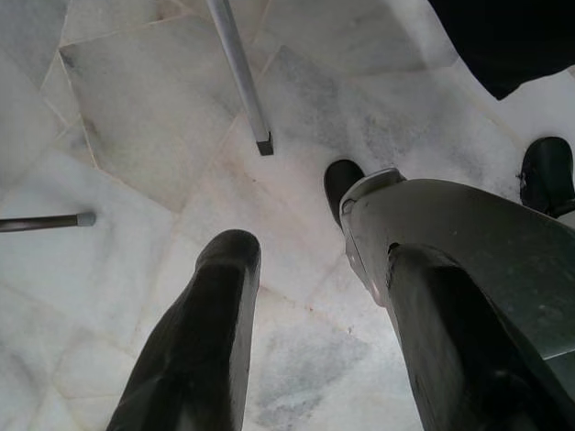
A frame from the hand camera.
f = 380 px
Question: What distance separates the marble floor at pixel (x=132, y=114) from the camera?
(A) 63.1 cm
(B) 31.5 cm
(C) 22.3 cm
(D) 44.6 cm
Answer: A

Question: Quick one: depth of point (x=502, y=321)?
(A) 6.4 cm
(B) 3.1 cm
Answer: A

Question: How far from the marble floor at pixel (x=132, y=114) is point (x=404, y=66)?
(A) 45.4 cm
(B) 27.8 cm
(C) 74.0 cm
Answer: A

Question: how far is it point (x=121, y=329) to point (x=463, y=105)
(A) 71.2 cm
(B) 147.1 cm
(C) 34.5 cm
Answer: A

Question: please estimate depth for point (x=19, y=60)
(A) 91.1 cm
(B) 130.1 cm
(C) 44.7 cm
(D) 63.8 cm
Answer: D

Question: Range to point (x=404, y=66)?
(A) 249.9 cm
(B) 58.2 cm
(C) 94.6 cm
(D) 153.7 cm
Answer: B

Question: Where along the depth axis is point (x=222, y=203), counting from the camera?
(A) 646.7 cm
(B) 63.9 cm
(C) 299.0 cm
(D) 138.3 cm
Answer: B

